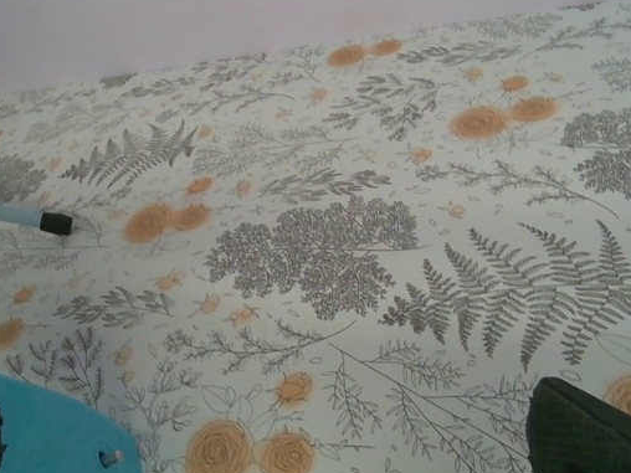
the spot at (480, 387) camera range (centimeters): 28.7
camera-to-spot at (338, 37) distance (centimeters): 57.1
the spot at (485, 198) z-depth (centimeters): 37.3
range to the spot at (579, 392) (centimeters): 8.9
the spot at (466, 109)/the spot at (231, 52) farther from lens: spot at (231, 52)
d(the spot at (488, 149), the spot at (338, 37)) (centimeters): 24.5
